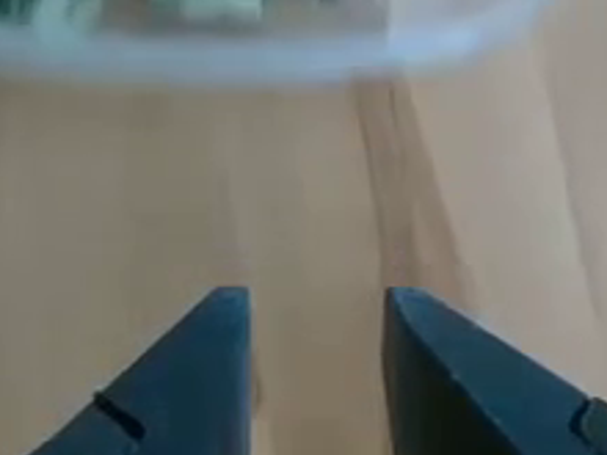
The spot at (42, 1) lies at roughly 17.1 centimeters from the camera.
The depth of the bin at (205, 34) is 19.0 centimeters.
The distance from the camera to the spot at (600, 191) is 23.0 centimeters.
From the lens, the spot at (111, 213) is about 18.3 centimeters away.
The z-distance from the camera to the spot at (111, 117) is 18.6 centimeters.
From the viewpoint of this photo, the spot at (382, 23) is 21.2 centimeters away.
